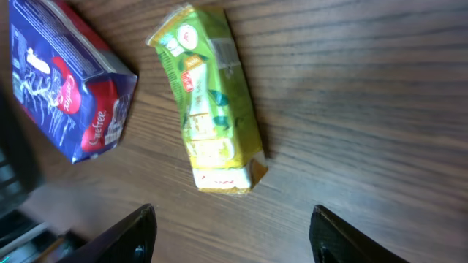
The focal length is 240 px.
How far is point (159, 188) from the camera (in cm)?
30.1
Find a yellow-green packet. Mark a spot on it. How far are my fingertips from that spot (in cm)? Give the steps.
Where the fingertips would meet: pixel (231, 217), depth ≈ 9.5 cm
Yellow-green packet: pixel (192, 41), depth ≈ 15.1 cm
Ahead = object depth - fingertip depth = 15.1 - 9.5 = 5.6 cm
Right of the fingertips ≈ -2.5 cm
Down from the fingertips ≈ -9.2 cm
Total distance = sqrt(ahead^2 + right^2 + down^2) = sqrt(5.6^2 + (-2.5)^2 + (-9.2)^2) = 11.1 cm
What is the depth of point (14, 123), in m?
0.44
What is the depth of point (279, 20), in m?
0.16
